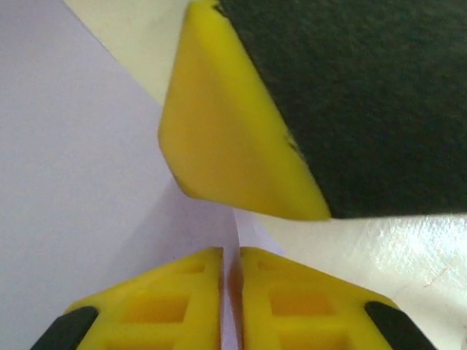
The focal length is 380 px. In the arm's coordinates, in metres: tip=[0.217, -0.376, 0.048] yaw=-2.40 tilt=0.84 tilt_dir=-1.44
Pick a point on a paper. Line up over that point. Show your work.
Paper: at (51, 201)
Going straight down, the gripper lands at: (176, 252)
Offset right in the image ≈ -0.038 m
Offset up in the image ≈ 0.017 m
Image right, in the arm's axes = (cos(yaw), sin(yaw)) = (cos(-2.40), sin(-2.40)) = (-0.737, -0.675)
Image up, in the arm's axes = (-sin(yaw), cos(yaw)) = (0.675, -0.737)
Move = offset right * image right + offset up * image up = -0.038 * (-0.737, -0.675) + 0.017 * (0.675, -0.737) = (0.039, 0.013) m
Target = tip + move = (0.217, -0.376) + (0.039, 0.013) = (0.256, -0.363) m
Distance to move = sqrt(0.039^2 + 0.013^2) = 0.041 m
Already lined up (within 0.02 m)? 0.041 >= 0.02, so no
